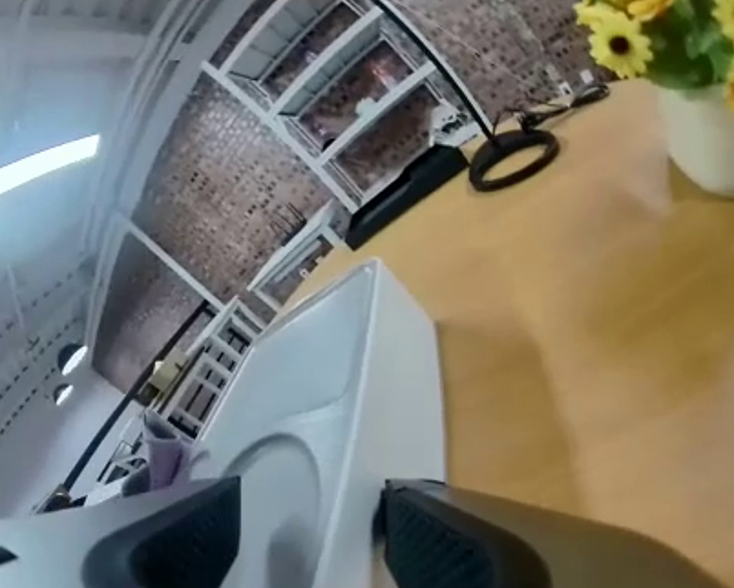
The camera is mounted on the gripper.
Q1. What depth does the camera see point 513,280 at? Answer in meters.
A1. Approx. 0.23 meters

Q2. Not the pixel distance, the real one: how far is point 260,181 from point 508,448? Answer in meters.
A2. Approx. 2.71 meters

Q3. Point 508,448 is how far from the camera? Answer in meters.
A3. Approx. 0.13 meters

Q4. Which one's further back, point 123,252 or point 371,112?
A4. Point 123,252

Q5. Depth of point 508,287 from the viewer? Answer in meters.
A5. Approx. 0.23 meters

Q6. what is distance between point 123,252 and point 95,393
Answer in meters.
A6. Approx. 3.69 meters

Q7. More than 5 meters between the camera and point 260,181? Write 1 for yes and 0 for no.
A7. 0

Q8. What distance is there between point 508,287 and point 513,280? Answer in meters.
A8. Approx. 0.01 meters

